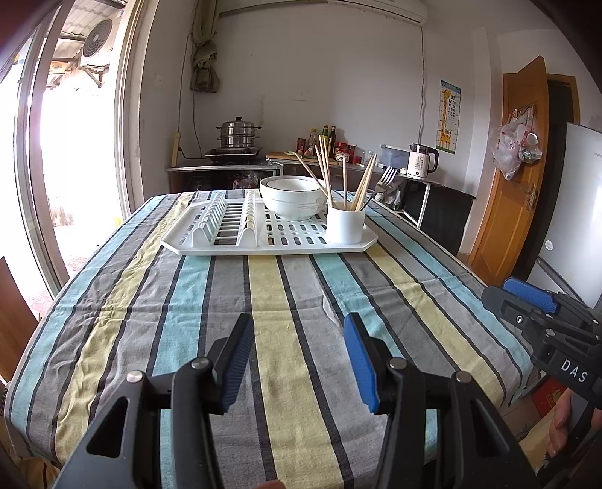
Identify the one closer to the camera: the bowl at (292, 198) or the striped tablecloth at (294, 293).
striped tablecloth
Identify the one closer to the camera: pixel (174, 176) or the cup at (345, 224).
cup at (345, 224)
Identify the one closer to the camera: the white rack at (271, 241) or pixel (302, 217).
white rack at (271, 241)
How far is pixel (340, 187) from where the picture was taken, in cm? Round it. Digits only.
166
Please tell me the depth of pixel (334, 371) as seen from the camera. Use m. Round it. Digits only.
0.19
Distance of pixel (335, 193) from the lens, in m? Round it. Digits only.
0.74
